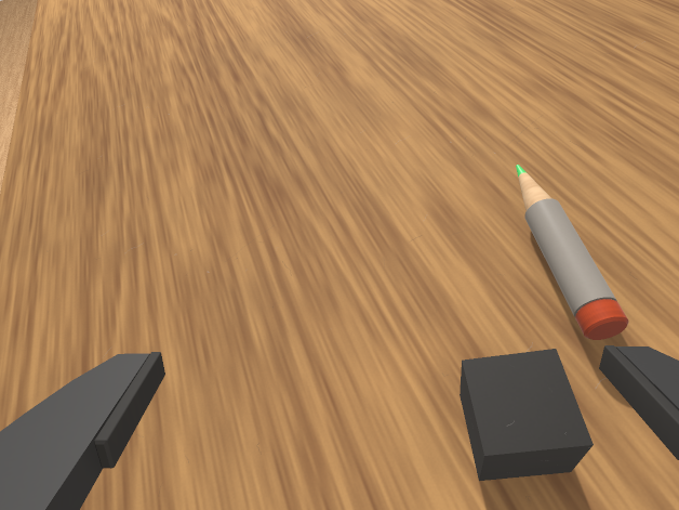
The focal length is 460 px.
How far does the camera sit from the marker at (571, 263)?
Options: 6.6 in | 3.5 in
6.6 in
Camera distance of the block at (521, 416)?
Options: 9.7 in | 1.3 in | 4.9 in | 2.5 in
4.9 in
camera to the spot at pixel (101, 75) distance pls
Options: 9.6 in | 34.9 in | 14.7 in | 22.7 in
14.7 in
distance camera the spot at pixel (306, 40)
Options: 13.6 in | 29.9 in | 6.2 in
13.6 in
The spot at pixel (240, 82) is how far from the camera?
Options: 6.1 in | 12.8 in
12.8 in
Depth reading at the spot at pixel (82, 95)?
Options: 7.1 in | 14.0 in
14.0 in
